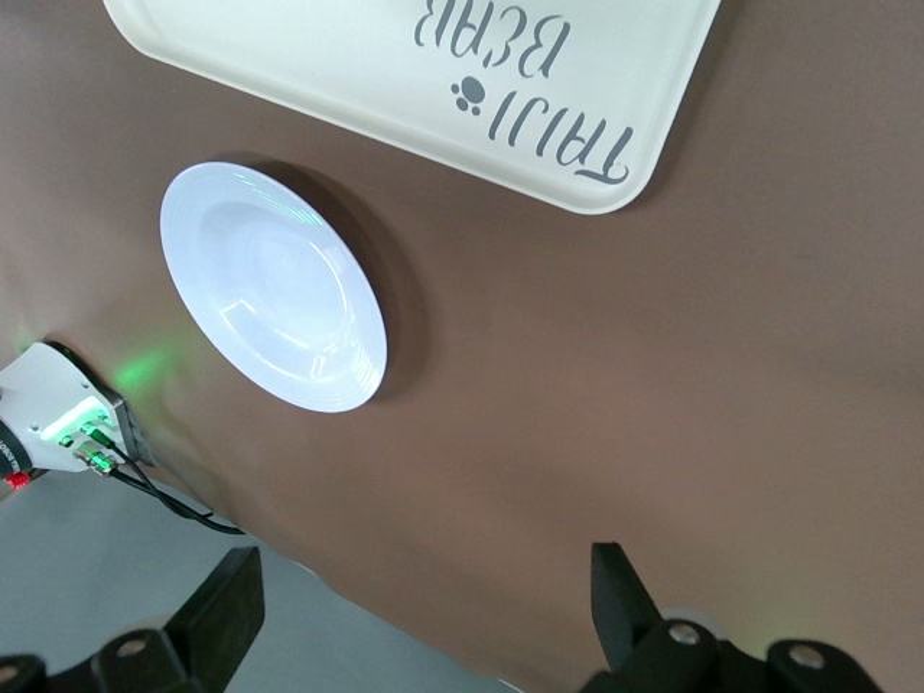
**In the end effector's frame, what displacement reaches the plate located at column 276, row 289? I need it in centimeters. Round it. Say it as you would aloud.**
Left: fourteen centimetres, up: seven centimetres, forward: thirty-two centimetres.

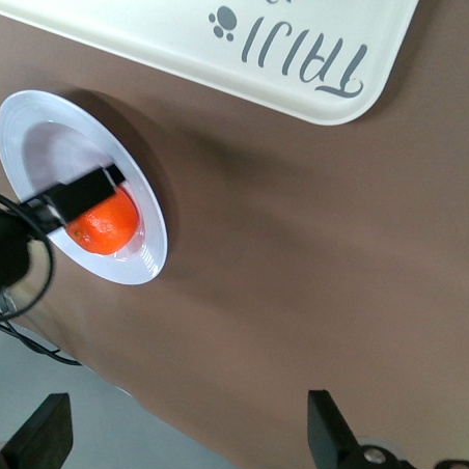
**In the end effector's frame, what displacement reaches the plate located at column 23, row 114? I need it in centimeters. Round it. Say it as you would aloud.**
Left: seventeen centimetres, up: sixteen centimetres, forward: twenty-three centimetres.

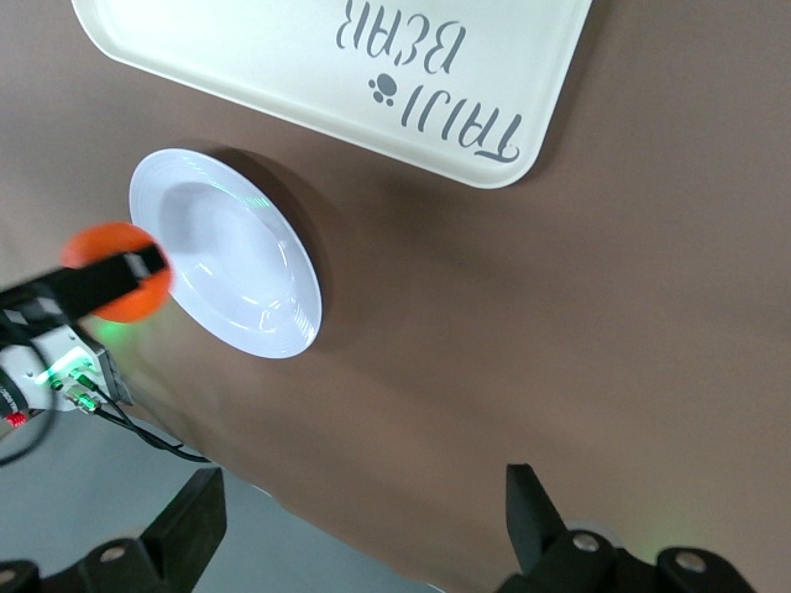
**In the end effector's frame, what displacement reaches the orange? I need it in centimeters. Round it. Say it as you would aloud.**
Left: sixteen centimetres, up: four centimetres, forward: eighteen centimetres.

